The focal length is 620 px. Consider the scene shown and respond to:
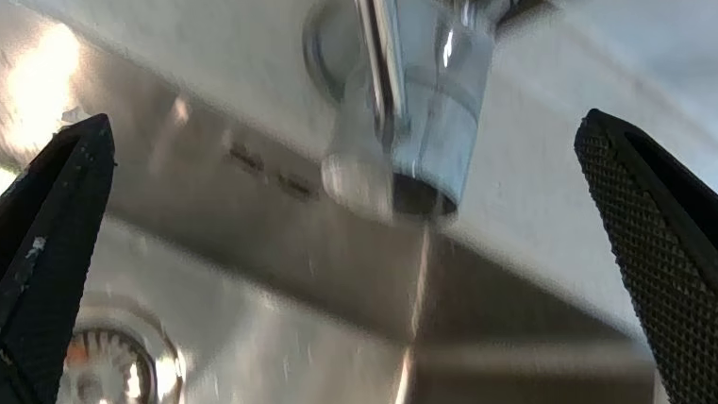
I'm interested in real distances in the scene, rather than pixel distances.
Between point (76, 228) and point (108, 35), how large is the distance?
16.9 cm

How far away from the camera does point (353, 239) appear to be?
0.358m

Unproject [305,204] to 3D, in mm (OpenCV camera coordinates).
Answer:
(-30, 1, 331)

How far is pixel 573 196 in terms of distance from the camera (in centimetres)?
38.3

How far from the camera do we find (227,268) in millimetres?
461

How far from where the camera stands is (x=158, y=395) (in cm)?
43.0

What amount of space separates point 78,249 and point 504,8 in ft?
0.549

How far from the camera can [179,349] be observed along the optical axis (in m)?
0.443

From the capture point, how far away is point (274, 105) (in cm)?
27.1

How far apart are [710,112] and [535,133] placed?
0.091m

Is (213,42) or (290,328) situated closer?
(213,42)

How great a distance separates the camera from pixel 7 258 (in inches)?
3.20

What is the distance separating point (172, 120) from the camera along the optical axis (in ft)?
0.924

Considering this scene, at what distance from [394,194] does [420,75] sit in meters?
0.041

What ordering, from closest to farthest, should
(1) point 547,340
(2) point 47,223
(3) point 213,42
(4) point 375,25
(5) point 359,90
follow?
(2) point 47,223, (4) point 375,25, (5) point 359,90, (3) point 213,42, (1) point 547,340

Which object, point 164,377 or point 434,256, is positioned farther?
point 164,377

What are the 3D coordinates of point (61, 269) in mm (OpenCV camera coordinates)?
(-44, 10, 88)

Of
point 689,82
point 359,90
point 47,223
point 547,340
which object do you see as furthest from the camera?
point 547,340

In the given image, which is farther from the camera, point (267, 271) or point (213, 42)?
point (267, 271)

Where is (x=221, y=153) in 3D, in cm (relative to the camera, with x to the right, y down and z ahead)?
(-6.9, -2.4, 30.0)

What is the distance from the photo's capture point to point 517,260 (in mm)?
348

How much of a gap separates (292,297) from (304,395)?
0.078 meters

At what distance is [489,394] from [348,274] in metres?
0.142
